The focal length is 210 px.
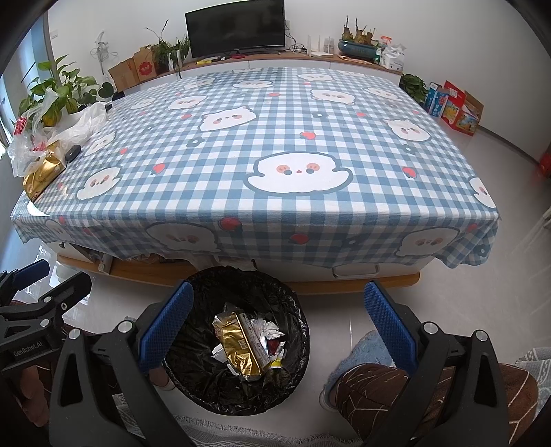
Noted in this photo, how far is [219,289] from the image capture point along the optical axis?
1.370 feet

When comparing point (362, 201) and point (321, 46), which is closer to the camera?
point (362, 201)

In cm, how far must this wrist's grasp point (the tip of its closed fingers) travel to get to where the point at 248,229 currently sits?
11.4

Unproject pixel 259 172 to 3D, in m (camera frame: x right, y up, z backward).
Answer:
(-0.025, 0.062, -0.250)

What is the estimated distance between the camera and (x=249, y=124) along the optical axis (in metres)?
0.318

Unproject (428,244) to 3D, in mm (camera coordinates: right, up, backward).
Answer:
(221, -31, -261)

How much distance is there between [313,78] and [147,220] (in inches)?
21.00

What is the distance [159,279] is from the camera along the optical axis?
0.478m

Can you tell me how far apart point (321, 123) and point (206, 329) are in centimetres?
51.6

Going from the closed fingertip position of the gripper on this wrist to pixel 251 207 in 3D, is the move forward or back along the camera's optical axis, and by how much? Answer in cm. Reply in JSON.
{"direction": "forward", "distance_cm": 9.0}

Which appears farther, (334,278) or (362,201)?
(334,278)

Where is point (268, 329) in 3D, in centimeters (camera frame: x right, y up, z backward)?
(-2.9, -25.4, -46.9)

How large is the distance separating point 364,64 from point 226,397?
1826 mm

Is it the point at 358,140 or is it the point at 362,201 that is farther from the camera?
the point at 358,140

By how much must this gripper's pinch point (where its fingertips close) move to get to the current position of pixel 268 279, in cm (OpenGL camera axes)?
(-2.4, -6.5, -25.1)

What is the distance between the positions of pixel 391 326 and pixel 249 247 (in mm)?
208

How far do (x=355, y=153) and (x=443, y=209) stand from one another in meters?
0.144

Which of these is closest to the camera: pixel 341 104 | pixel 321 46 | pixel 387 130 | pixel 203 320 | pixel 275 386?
pixel 275 386

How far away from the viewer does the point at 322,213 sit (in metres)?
0.216

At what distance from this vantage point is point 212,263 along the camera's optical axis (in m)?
0.415

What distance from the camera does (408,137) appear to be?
1.016ft

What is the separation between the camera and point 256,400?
0.257 m

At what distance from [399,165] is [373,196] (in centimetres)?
8.9

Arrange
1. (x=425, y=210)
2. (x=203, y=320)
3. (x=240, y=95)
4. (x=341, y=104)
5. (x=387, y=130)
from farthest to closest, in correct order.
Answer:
1. (x=203, y=320)
2. (x=240, y=95)
3. (x=341, y=104)
4. (x=387, y=130)
5. (x=425, y=210)

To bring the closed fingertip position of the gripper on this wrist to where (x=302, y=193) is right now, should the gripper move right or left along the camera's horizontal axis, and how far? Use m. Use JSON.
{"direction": "right", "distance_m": 0.023}

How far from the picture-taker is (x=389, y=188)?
0.234m

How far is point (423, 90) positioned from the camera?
1.232 metres
